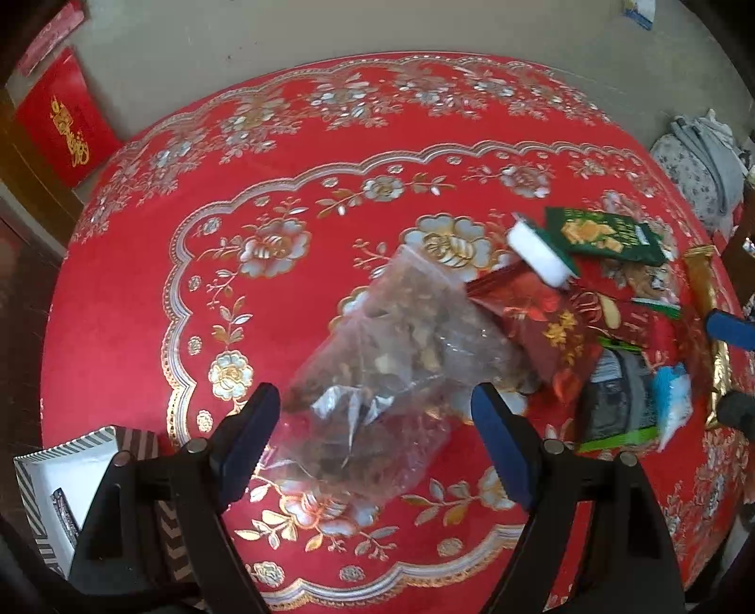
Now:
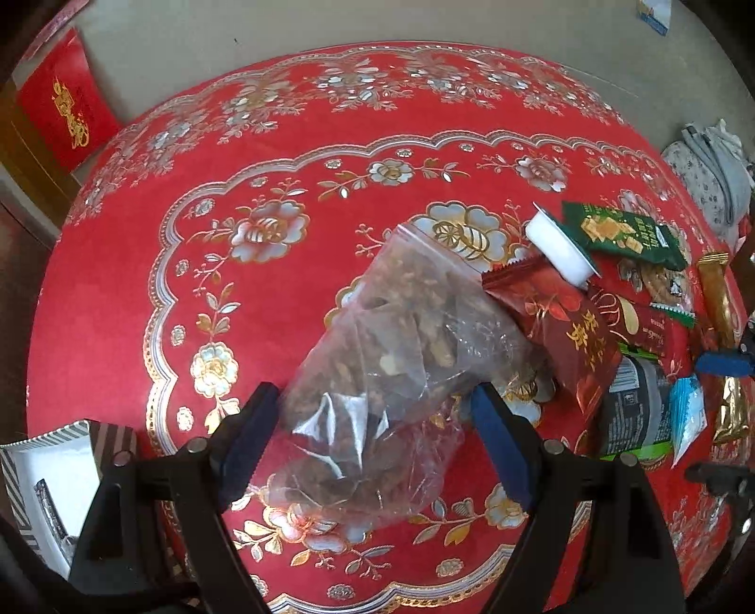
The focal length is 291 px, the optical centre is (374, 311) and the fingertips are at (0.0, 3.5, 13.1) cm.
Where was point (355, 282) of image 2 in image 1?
[355, 292]
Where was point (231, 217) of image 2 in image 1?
[238, 235]
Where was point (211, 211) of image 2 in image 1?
[219, 229]
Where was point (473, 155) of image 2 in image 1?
[460, 167]
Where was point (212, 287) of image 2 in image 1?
[225, 301]
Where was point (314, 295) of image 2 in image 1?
[318, 306]
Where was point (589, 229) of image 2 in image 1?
[569, 232]
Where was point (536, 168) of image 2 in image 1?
[520, 176]
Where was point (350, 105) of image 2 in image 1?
[343, 122]
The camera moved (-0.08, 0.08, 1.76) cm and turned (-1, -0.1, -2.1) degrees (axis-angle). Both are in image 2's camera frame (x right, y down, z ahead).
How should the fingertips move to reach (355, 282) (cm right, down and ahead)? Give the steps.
Match in image 1: (355, 292)
Lens distortion: small
Without the rotation = (355, 292) rotated by (1, 0.1, 2.1) degrees = (356, 286)
Parallax in y = 286 - 282 = 4 px, too small to triangulate
Depth by eye: about 14.1 cm
Right of the camera = (x - centre x) * depth / focal length = (355 - 374) * 14.1 / 291 = -0.9 cm
Down from the camera = (y - centre y) * depth / focal length = (282 - 311) * 14.1 / 291 = -1.4 cm
Offset = (right, down, depth) - fingertips = (-0.9, -1.4, 14.1) - (0.0, 3.5, 13.1) = (-0.9, -4.9, 1.0) cm
If I closed now, would that point be between the fingertips? no
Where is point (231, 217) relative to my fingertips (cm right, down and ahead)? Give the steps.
Match in image 1: (238, 235)
Lens distortion: too large to triangulate
Depth by eye: about 16.0 cm
Right of the camera: about -9.0 cm
Down from the camera: about -5.9 cm
Offset = (right, down, depth) - fingertips = (-9.0, -5.9, 16.0) - (0.0, 3.5, 13.1) = (-9.0, -9.4, 2.9) cm
If I closed now, would that point be between the fingertips? no
